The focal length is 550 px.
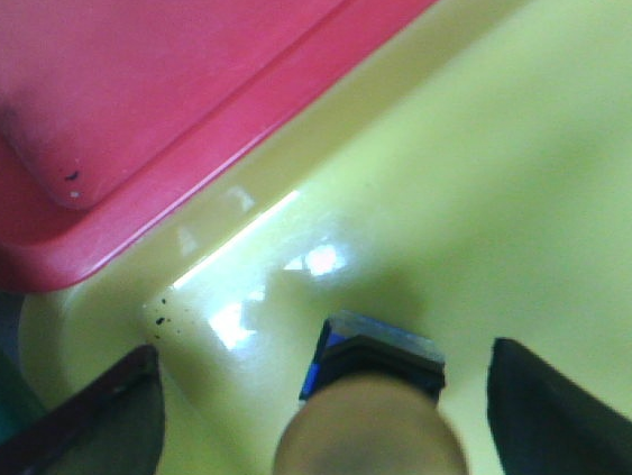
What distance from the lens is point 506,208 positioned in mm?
174

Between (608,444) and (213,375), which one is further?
(213,375)

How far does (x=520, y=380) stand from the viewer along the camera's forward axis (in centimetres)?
9.9

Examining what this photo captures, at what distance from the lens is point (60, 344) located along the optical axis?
6.33 inches

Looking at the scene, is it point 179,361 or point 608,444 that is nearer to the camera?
point 608,444

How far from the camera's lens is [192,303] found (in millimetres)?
185

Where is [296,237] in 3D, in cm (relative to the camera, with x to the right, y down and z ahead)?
(-0.6, 0.0, 18.1)

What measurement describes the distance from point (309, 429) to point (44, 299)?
0.311 ft

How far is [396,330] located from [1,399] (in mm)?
107

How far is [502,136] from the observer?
0.566 feet

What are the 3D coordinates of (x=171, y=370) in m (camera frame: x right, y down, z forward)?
(-0.049, 0.044, 0.187)

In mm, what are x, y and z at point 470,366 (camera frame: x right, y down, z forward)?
(50, 41, 177)

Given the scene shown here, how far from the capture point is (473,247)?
17.5 cm

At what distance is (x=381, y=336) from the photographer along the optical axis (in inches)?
6.08

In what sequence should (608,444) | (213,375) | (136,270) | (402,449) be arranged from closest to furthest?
1. (608,444)
2. (402,449)
3. (136,270)
4. (213,375)

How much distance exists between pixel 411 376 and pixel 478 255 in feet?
0.178

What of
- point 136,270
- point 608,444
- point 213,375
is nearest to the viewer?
point 608,444

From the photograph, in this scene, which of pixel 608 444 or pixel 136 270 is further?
pixel 136 270

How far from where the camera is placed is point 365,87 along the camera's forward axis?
0.518 feet

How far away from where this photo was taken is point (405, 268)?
17.8cm

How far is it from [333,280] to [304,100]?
2.41 inches

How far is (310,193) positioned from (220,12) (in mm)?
65
